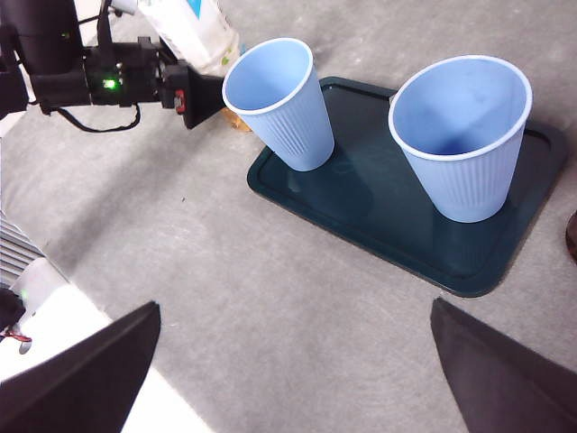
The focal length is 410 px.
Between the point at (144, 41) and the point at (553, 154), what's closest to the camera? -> point at (553, 154)
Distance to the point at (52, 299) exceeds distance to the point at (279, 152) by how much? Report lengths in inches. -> 3.4
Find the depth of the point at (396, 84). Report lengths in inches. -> 17.1
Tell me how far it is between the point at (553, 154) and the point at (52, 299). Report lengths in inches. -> 21.2
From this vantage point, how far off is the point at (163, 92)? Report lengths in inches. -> 16.0
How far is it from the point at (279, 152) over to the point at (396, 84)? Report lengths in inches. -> 5.9
